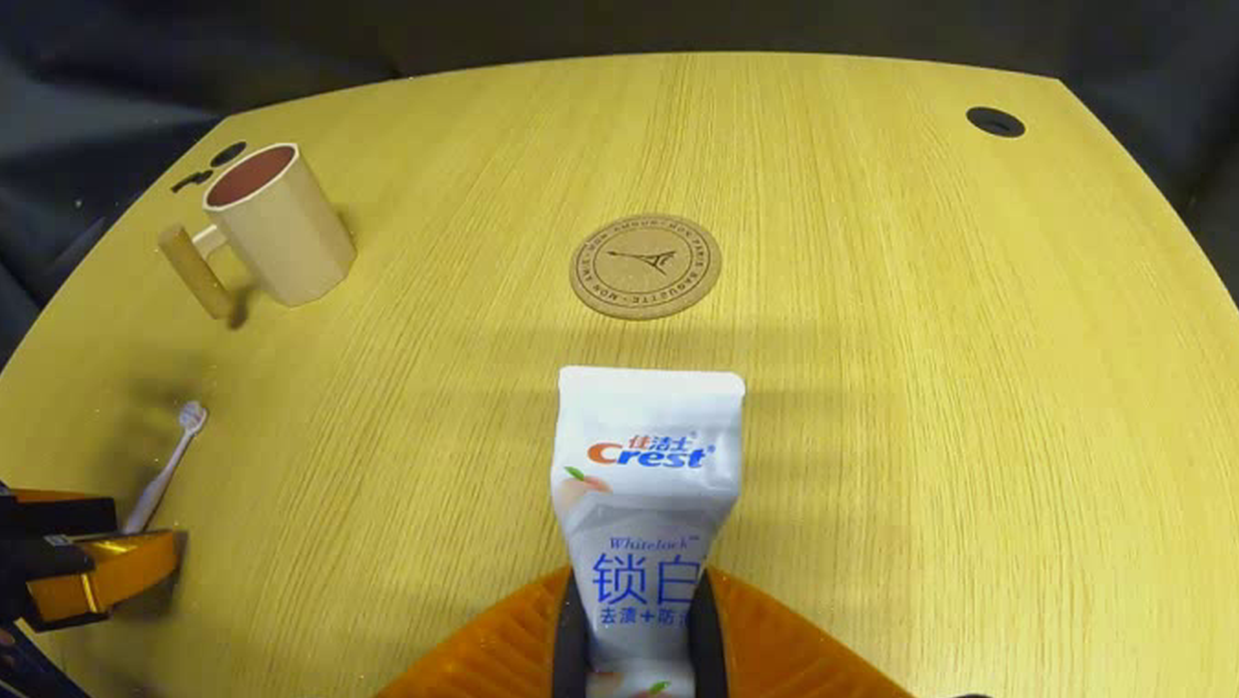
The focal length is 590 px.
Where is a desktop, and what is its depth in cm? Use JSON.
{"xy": [1015, 416], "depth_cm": 24.7}
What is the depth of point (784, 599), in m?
0.21
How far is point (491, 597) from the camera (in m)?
0.23
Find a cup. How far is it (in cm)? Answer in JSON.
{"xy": [279, 226], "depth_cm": 33.4}
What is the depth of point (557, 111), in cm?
52.5
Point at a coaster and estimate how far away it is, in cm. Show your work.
Location: (643, 269)
Opposite edges: (571, 268), (718, 268)
Apparent size = 718 - 571 = 147 px
Real size ~ 9.1 cm
Distance from the camera = focal length * real size / apparent size = 590 * 9.1 / 147 = 36.5 cm
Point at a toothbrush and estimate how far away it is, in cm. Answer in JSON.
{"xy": [149, 502], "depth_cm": 26.5}
